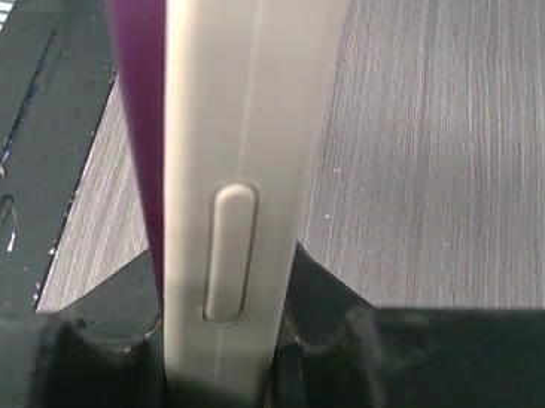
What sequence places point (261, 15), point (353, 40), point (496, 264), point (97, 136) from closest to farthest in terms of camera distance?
point (261, 15)
point (496, 264)
point (97, 136)
point (353, 40)

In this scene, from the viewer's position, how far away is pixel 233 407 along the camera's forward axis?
0.252ft

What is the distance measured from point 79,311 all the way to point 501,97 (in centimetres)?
40.4

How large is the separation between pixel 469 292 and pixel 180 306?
344 mm

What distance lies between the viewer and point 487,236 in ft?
1.285

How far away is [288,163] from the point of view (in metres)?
0.051

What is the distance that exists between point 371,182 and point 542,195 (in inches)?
4.50

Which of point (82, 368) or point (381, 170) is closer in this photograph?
point (82, 368)

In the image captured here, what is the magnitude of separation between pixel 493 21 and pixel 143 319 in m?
0.442

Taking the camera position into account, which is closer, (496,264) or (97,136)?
(496,264)

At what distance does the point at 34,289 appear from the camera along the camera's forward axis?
1.233ft

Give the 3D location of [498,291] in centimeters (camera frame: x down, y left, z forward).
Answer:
(5.4, -14.1, 38.0)

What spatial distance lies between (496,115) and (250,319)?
39.7cm

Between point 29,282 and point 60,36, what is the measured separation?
0.191m

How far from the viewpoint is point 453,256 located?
1.269 ft

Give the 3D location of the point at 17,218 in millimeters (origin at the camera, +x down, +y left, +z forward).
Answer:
(10, 175, 391)

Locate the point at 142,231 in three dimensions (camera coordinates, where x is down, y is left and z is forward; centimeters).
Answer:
(1.8, 8.8, 39.0)

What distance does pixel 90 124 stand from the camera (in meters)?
0.414

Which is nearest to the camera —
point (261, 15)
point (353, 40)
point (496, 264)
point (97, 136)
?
point (261, 15)

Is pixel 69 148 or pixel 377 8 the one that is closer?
pixel 69 148

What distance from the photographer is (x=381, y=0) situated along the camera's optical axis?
453mm

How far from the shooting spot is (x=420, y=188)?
1.319 feet

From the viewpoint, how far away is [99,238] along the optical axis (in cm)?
38.7
